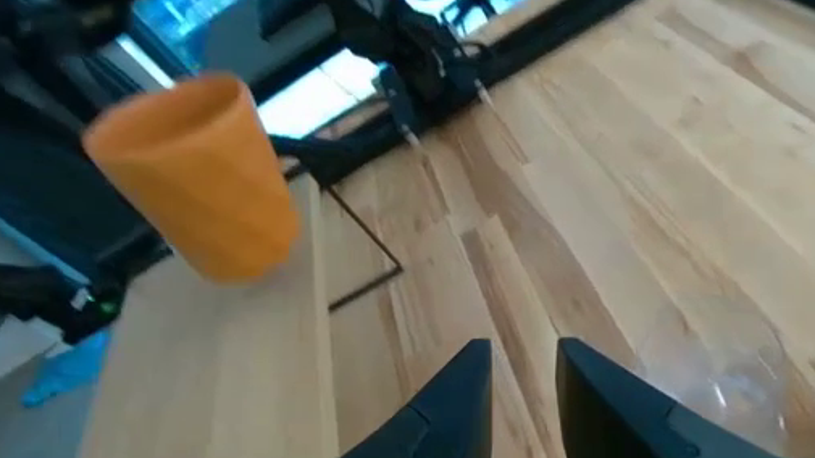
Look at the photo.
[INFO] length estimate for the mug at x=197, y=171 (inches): 4.6
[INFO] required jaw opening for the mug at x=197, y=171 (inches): 3.1
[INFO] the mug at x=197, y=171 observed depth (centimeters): 26.8
